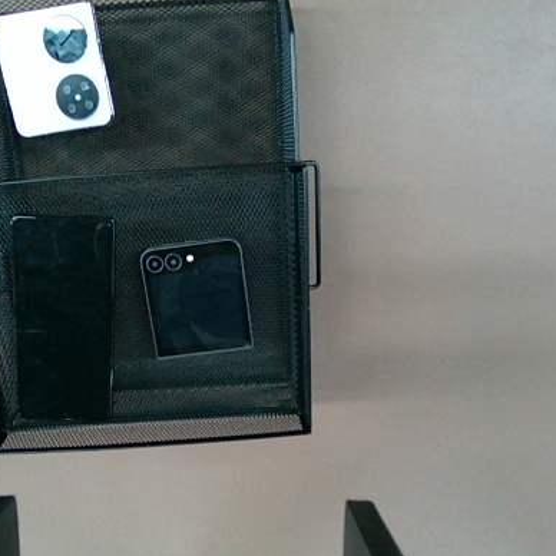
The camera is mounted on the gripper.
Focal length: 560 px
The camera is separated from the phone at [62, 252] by 0.41 m.
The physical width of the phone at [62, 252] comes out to 0.07 m.
